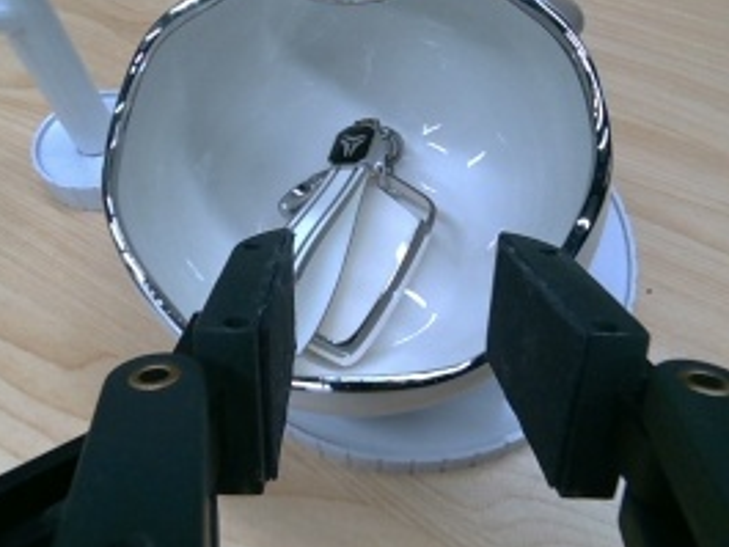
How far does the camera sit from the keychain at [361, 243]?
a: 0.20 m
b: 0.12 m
a

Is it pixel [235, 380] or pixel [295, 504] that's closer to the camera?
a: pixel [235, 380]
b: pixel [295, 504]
a

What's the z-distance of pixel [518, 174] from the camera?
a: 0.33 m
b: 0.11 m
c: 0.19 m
c

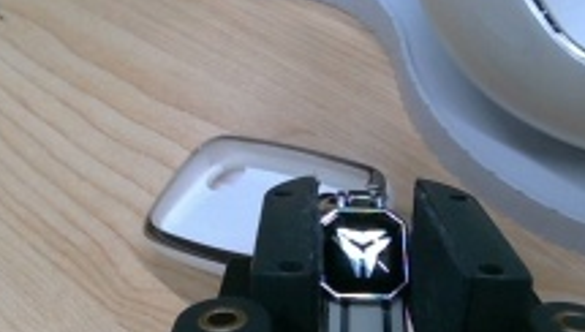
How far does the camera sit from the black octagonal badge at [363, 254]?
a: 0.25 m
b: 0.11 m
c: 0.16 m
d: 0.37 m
b

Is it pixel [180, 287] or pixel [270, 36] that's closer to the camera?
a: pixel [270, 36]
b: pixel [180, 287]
b

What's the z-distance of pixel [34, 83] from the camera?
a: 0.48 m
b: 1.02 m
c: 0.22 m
c

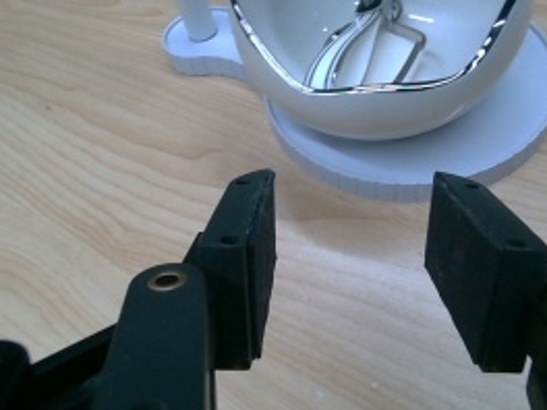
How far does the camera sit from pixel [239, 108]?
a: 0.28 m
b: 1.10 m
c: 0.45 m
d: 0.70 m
a

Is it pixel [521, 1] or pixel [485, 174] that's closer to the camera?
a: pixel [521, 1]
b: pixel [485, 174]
a

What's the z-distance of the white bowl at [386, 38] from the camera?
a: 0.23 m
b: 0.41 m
a

